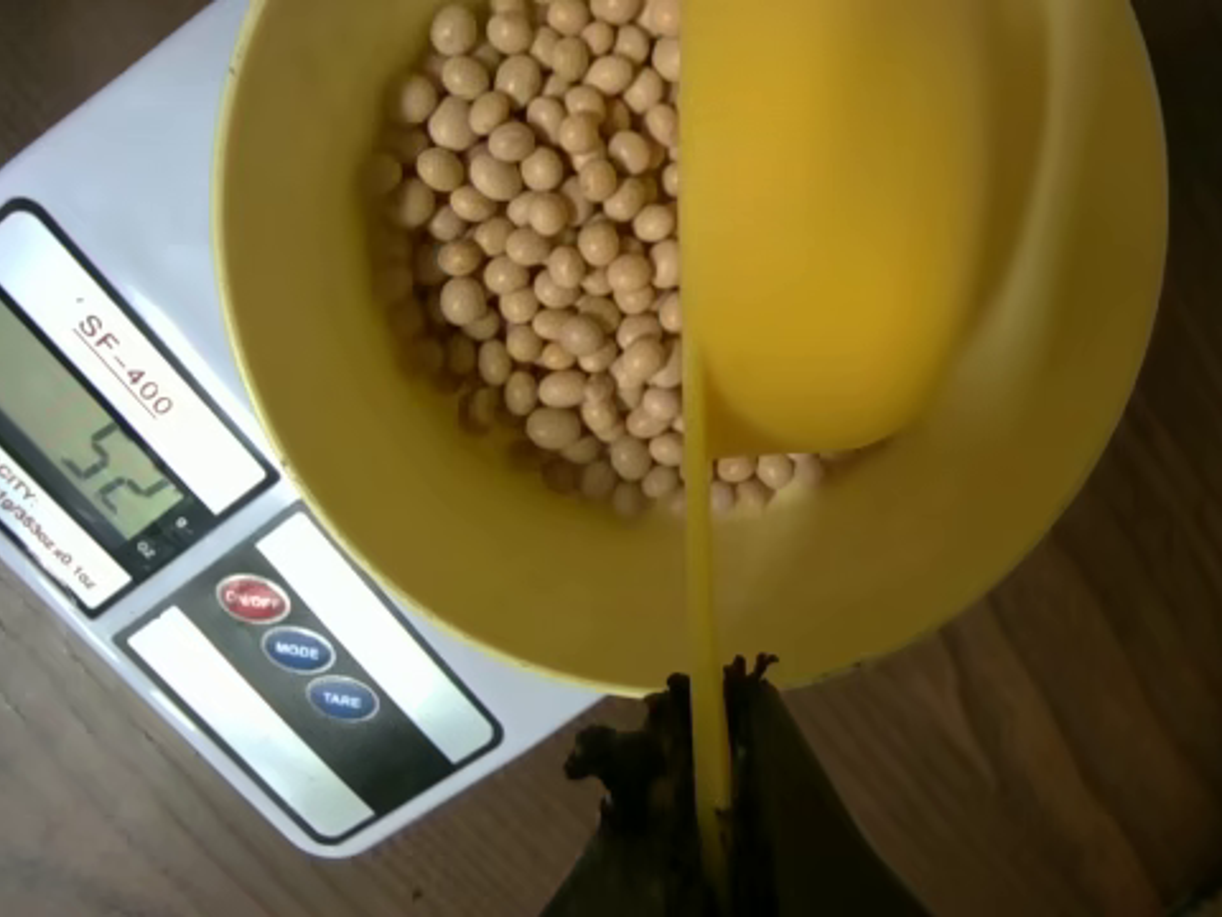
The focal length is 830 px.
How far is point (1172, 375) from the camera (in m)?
0.20
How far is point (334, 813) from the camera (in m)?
0.19
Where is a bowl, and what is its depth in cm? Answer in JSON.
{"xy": [869, 556], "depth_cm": 13.2}
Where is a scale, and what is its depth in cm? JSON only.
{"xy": [72, 424], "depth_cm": 16.2}
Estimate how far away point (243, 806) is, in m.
0.20
